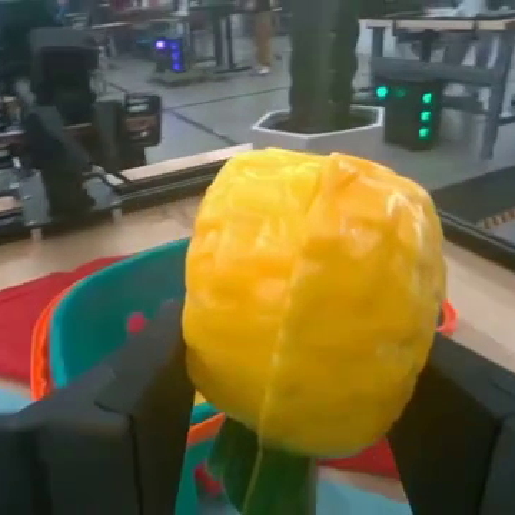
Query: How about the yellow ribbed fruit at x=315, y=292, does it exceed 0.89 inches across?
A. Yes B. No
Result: A
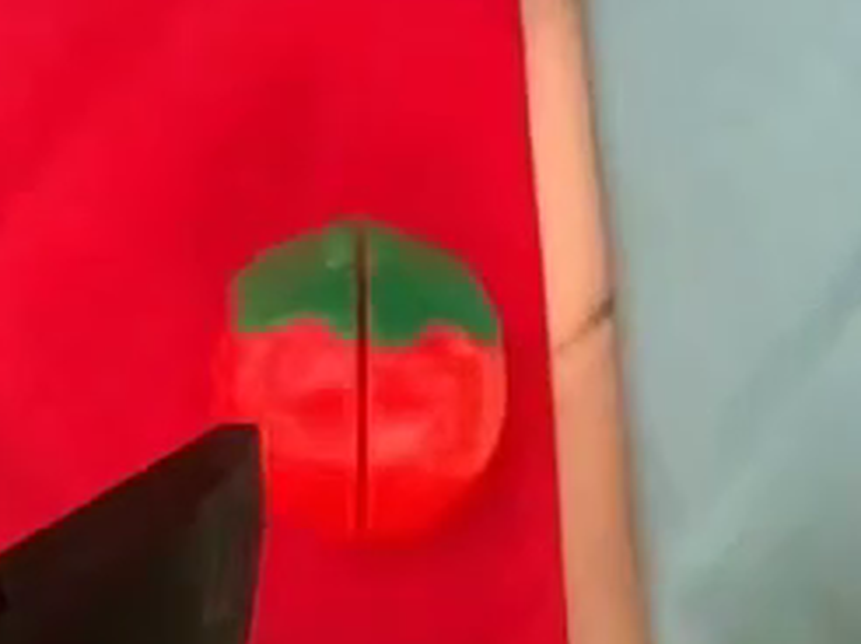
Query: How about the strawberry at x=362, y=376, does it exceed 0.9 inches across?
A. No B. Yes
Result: B
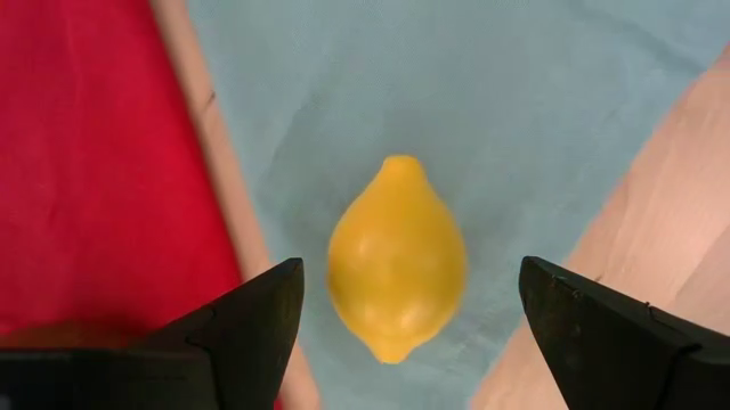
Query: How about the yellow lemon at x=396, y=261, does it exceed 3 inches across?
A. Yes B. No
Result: B
